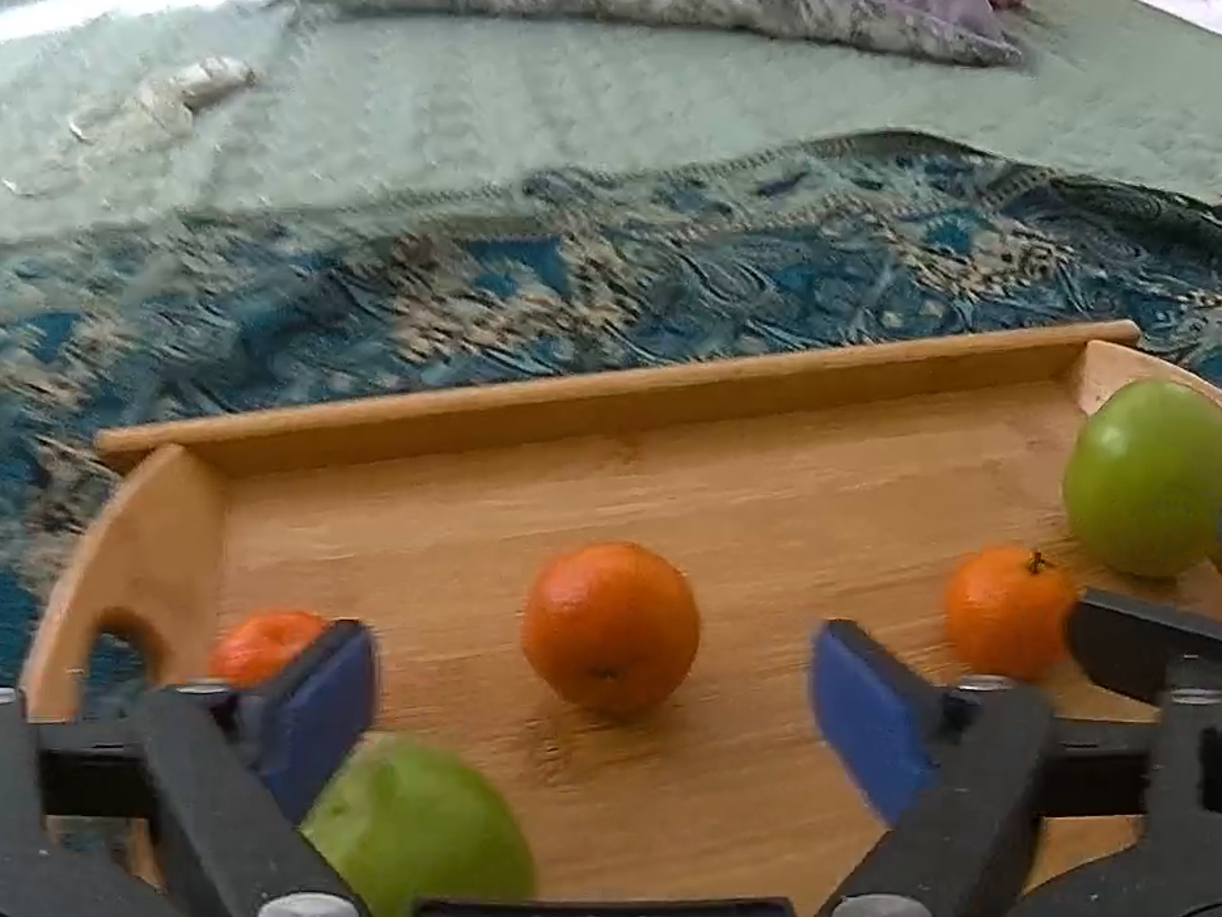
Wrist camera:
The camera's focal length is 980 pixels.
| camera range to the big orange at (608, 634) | 20 centimetres |
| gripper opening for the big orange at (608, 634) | 4 centimetres |
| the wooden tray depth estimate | 29 centimetres |
